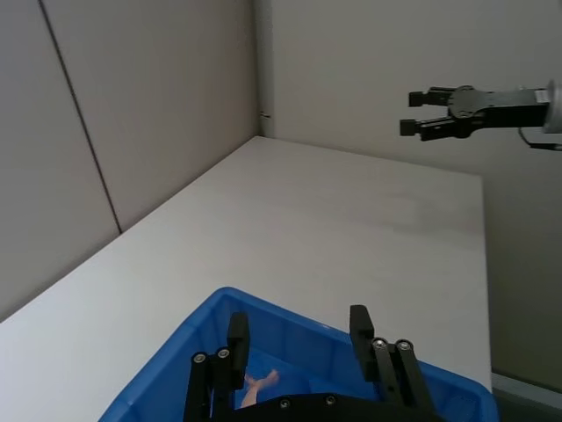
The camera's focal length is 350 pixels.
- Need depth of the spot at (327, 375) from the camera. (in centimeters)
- Maybe 31.6 centimeters.
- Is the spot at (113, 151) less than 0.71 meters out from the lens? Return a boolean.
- true
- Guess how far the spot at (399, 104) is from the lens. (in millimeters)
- About 671 millimeters from the camera.
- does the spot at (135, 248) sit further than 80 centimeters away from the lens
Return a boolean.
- false
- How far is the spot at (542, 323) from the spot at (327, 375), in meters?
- I get 0.717 meters.
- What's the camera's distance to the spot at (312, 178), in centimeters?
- Somewhere near 66.0 centimeters.
